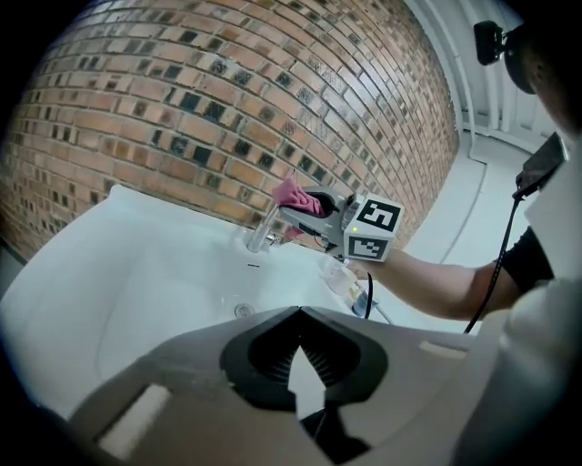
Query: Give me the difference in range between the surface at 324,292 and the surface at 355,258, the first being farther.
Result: 30.6 centimetres
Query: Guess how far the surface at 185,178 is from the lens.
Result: 32.7 centimetres
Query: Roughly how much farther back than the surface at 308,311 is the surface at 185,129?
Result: 16.4 centimetres
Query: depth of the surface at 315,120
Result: 36.2 centimetres
